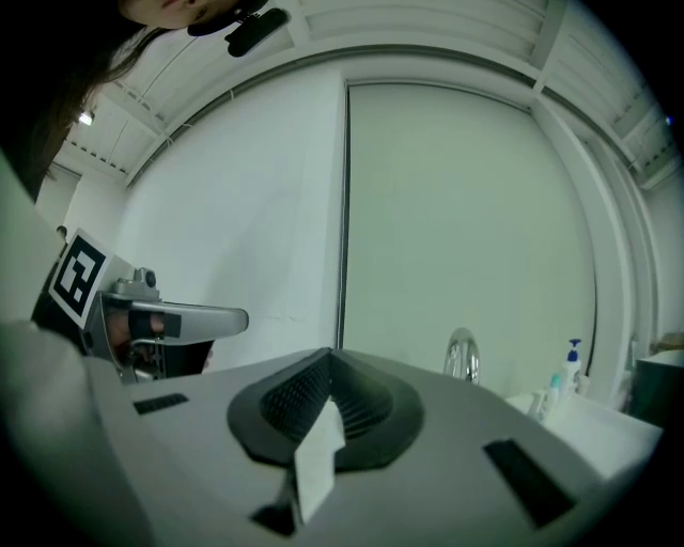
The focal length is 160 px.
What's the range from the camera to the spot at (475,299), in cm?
~44.1 cm

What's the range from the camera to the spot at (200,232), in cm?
~54.0 cm

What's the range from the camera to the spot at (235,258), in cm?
~46.9 cm

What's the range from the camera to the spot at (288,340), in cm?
~38.9 cm

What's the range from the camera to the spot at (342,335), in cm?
~51.9 cm

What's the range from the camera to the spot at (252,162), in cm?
~52.7 cm

